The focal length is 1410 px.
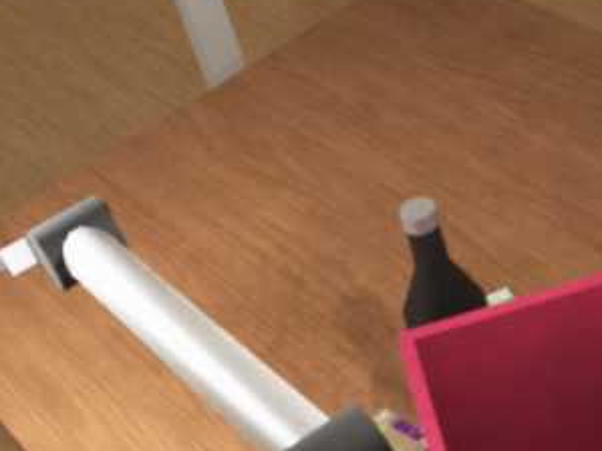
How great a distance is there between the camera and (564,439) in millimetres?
1282

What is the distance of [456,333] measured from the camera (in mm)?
1183

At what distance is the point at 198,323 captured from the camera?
3.023 ft

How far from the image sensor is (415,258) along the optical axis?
3.949 feet

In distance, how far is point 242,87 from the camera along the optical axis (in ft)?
6.455

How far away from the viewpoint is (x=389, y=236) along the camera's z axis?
163.8cm
